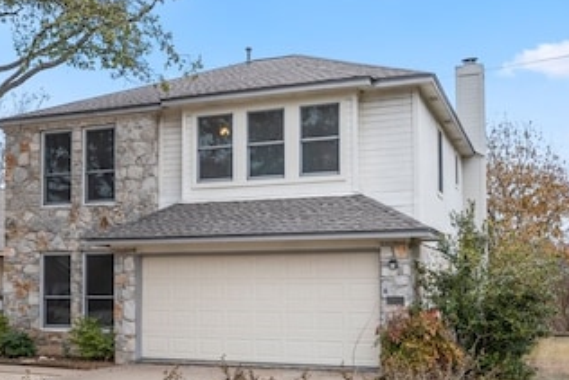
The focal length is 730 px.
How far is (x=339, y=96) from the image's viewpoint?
13498mm

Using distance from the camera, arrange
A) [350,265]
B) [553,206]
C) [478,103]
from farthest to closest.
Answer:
1. [553,206]
2. [478,103]
3. [350,265]

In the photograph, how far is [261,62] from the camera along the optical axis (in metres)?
17.0

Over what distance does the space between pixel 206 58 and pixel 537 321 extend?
681 cm

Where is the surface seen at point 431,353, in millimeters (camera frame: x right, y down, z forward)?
(2006, 2283, 10443)

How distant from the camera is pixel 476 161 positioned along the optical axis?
1969cm

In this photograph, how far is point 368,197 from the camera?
13.4 metres

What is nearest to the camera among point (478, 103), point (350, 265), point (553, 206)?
point (350, 265)

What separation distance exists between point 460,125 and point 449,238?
432cm

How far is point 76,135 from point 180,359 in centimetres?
518

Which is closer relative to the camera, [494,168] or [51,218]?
[51,218]

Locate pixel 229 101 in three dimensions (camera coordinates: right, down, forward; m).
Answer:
(-1.05, -1.64, 13.94)

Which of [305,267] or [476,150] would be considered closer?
[305,267]

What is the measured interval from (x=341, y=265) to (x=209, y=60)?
15.3 ft

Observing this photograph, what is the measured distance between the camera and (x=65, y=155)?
15111 mm

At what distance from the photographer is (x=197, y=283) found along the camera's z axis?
525 inches

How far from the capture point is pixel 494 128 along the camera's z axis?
27.1m

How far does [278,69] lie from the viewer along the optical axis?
50.5 feet

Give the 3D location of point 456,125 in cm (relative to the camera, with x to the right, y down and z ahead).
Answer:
(345, -129, 1596)

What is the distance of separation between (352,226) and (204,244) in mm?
2647

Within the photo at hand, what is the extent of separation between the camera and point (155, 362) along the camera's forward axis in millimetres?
13260

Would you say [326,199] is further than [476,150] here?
No

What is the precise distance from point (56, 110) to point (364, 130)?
6425mm
